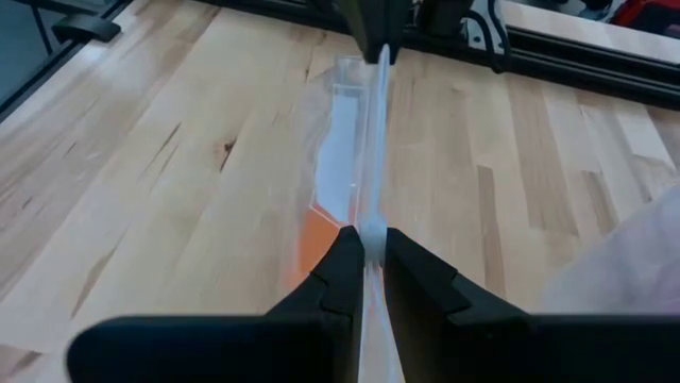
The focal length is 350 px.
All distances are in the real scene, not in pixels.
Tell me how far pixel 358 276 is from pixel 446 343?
22mm

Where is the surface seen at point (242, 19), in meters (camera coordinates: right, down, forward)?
(-0.115, -0.202, 0.406)

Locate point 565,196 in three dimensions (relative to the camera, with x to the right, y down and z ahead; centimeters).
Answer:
(20.9, 0.4, 31.8)

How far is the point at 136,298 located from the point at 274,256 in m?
0.09

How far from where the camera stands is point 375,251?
0.10 m

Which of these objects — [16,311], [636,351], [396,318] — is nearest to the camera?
[636,351]

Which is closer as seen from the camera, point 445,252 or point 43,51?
point 445,252

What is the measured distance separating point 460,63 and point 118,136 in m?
0.37

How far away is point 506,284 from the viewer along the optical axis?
0.850ft

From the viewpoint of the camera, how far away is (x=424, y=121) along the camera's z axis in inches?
13.70

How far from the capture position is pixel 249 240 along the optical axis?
9.93 inches

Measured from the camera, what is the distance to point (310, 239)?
25.7cm

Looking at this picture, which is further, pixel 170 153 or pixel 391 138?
pixel 391 138

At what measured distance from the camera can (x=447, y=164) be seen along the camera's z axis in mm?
320

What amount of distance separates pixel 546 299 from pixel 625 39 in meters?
0.47

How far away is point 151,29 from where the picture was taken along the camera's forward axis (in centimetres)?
37.4

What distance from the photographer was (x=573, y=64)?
1.392 feet
